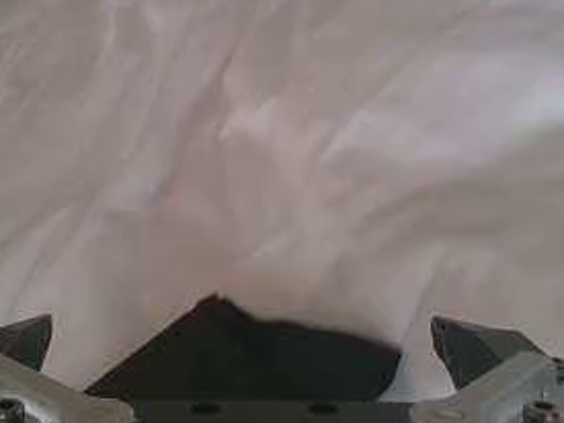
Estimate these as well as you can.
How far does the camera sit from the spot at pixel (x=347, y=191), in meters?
I'd estimate 0.393m.
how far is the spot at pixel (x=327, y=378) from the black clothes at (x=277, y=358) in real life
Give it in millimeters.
It comes to 25mm.
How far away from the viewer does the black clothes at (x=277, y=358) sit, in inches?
That's 13.0in.
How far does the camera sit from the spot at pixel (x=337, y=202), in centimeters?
Somewhere near 39.3cm.
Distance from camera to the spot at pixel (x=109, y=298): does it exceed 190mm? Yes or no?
yes
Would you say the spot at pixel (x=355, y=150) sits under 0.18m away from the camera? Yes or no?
no
